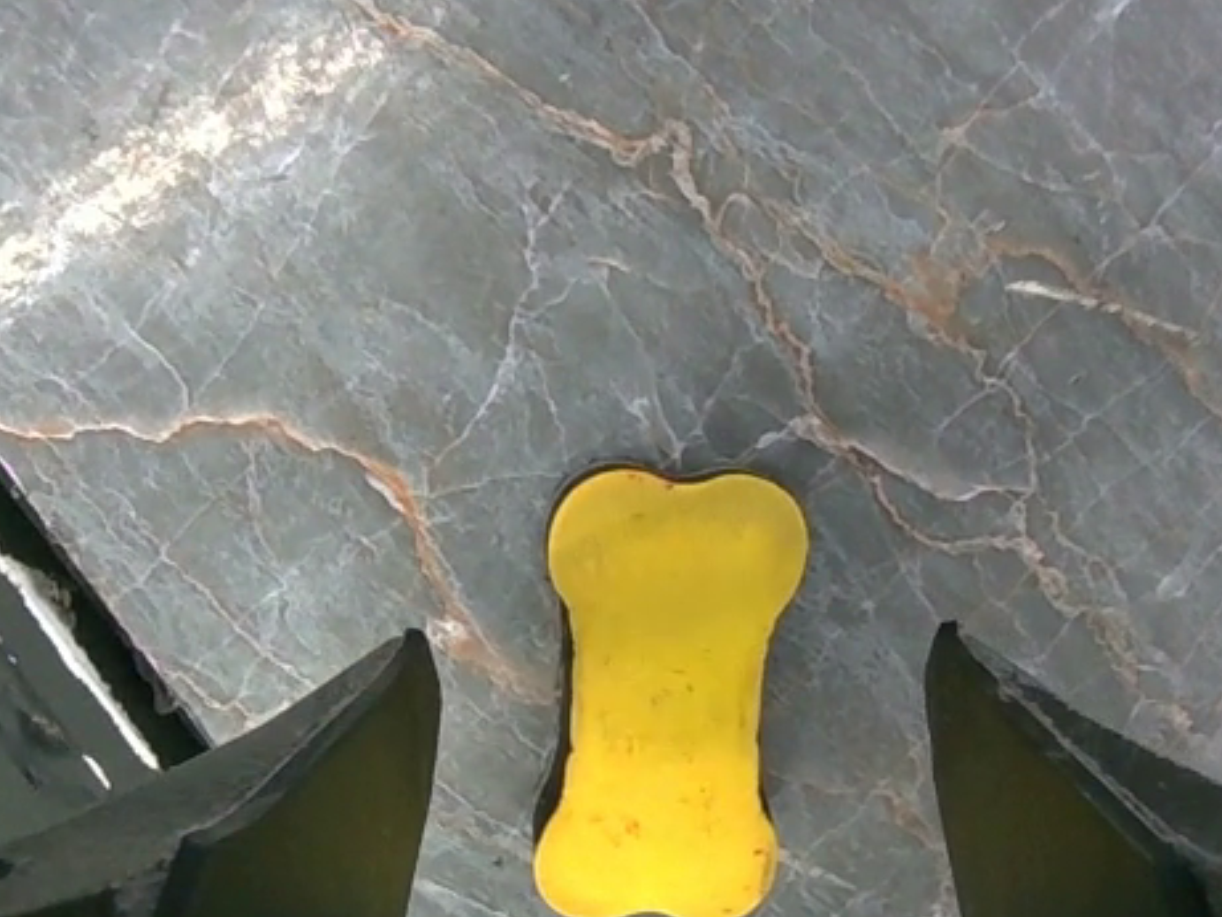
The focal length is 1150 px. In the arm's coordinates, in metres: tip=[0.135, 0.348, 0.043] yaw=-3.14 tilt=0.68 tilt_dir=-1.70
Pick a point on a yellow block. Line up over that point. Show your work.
Yellow block: pixel (671, 555)
Spot straight below the gripper: (670, 622)
Error right in the picture ≈ 0.000 m
Error up in the picture ≈ 0.010 m
Picture right, in the arm's axes = (cos(yaw), sin(yaw)) = (cos(-3.14), sin(-3.14)) = (-1.000, -0.002)
Picture up, in the arm's axes = (-sin(yaw), cos(yaw)) = (0.002, -1.000)
Move = error right · picture right + error up · picture up = 0.000 · (-1.000, -0.002) + 0.010 · (0.002, -1.000) = (0.000, -0.010) m
Goal = tip + move = (0.135, 0.348) + (0.000, -0.010) = (0.135, 0.338) m
Distance to move = √(0.000² + (-0.010)²) = 0.010 m
Lined up already (within 0.02 m)? 0.010 < 0.02, so yes
